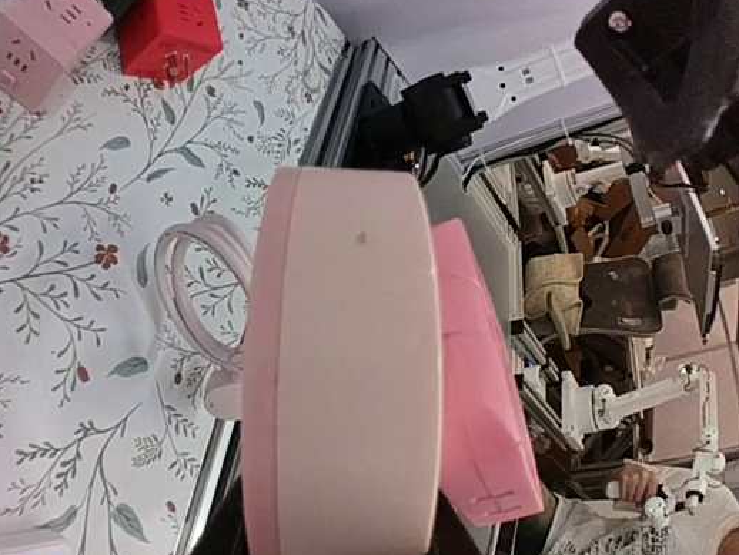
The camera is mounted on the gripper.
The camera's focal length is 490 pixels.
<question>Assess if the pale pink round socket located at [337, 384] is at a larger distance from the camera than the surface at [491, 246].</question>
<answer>no</answer>
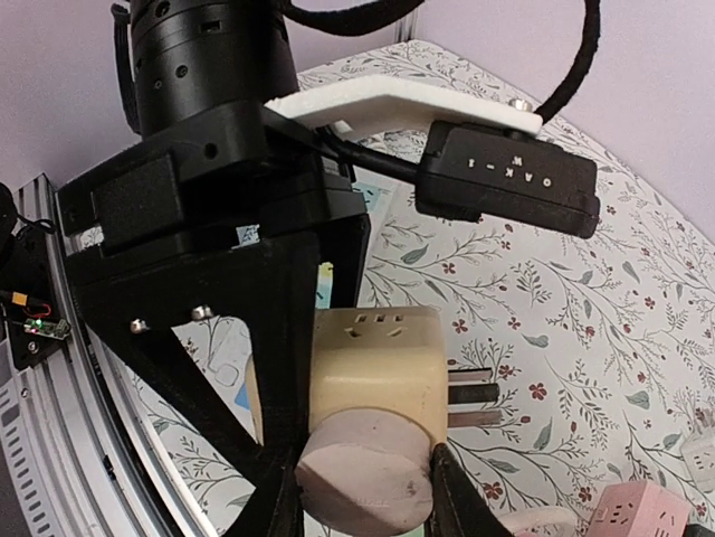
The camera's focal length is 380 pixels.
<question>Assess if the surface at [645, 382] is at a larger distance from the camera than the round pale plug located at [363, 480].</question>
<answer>yes</answer>
